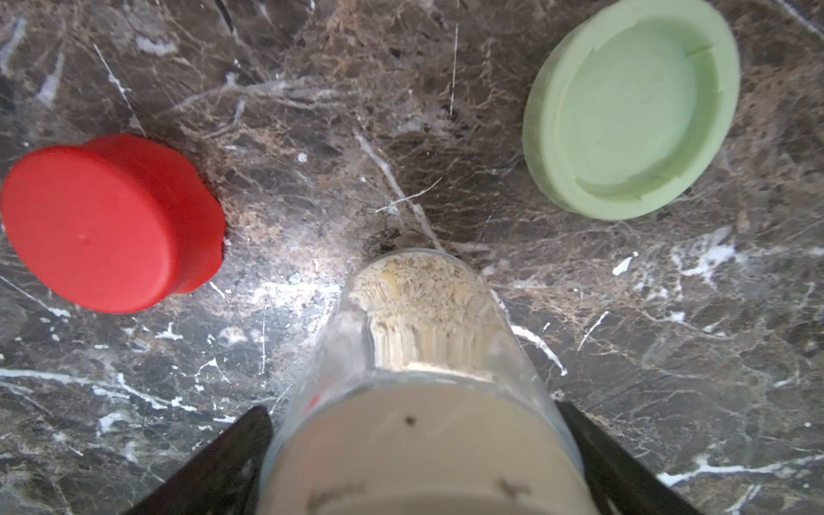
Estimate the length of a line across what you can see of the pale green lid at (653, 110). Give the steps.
Physical size ≈ 8.2 cm
Edges: (525, 110), (735, 110)
Size in pixels = 735 - 525 = 210 px
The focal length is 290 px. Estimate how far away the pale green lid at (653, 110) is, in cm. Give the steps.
Depth = focal length × physical size / size in pixels = 290 × 8.2 / 210 = 11.3 cm
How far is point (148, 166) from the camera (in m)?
0.116
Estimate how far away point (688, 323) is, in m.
0.166
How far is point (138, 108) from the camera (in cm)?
12.6
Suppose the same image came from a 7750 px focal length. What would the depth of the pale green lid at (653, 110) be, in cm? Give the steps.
Depth = focal length × physical size / size in pixels = 7750 × 8.2 / 210 = 302.6 cm
